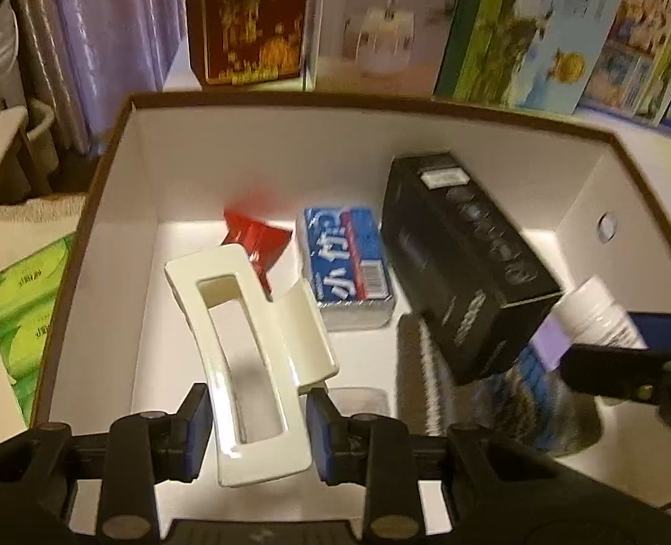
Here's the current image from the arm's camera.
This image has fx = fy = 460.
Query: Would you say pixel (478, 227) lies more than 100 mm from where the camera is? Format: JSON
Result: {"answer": true}
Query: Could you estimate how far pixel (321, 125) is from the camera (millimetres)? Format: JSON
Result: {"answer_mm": 272}
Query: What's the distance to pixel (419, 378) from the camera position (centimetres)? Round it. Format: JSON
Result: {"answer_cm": 27}
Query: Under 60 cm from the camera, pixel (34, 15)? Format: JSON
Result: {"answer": false}
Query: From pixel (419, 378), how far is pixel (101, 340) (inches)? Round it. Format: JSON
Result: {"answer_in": 7}
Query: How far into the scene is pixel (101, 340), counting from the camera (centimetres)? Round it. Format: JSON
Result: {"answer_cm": 20}
